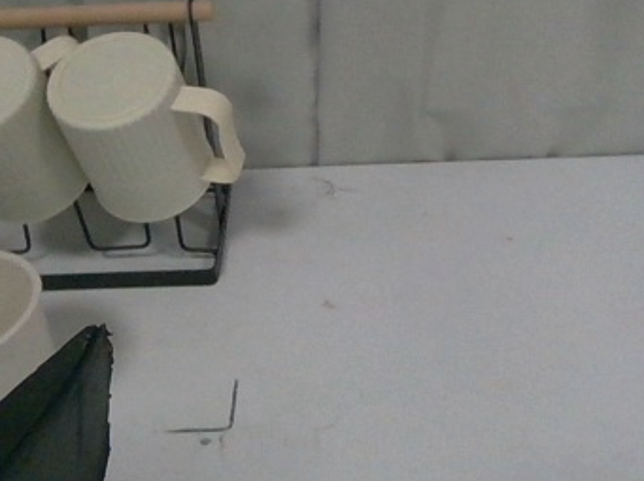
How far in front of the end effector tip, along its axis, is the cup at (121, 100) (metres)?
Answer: 0.300 m.
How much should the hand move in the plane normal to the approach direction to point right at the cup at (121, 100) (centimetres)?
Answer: 12.1 cm left / 10.9 cm down.
